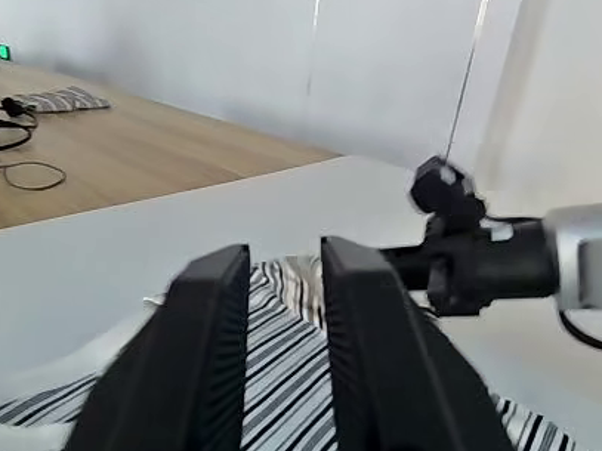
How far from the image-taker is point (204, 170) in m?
0.84

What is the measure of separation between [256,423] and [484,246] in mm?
190

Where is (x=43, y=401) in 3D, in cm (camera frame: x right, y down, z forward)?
(-16.7, 11.5, 27.3)

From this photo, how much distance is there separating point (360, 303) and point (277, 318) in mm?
323

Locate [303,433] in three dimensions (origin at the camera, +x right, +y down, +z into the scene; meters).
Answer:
(0.002, 0.132, 0.281)

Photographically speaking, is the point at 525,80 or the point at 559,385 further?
the point at 525,80

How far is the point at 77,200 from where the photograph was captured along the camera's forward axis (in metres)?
0.58

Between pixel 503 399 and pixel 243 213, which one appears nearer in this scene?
pixel 503 399

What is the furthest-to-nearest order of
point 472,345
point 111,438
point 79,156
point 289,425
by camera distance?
point 79,156 → point 472,345 → point 289,425 → point 111,438

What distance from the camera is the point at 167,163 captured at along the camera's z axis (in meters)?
0.86

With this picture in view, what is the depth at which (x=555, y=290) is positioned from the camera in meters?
0.30

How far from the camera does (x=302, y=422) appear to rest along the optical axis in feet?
0.94

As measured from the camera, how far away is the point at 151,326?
6.5 centimetres

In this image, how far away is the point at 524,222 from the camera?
0.32 metres

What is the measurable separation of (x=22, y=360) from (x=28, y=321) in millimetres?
47

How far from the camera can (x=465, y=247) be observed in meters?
0.32

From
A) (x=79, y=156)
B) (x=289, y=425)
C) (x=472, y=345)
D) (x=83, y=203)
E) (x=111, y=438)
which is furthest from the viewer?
(x=79, y=156)

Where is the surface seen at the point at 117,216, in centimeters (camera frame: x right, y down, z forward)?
(-22.4, -1.1, 52.6)

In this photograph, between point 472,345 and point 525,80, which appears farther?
point 525,80

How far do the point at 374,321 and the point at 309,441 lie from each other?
242 millimetres

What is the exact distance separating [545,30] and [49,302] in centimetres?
99.9

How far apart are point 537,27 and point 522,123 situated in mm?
183

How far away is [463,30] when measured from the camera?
39.38 inches
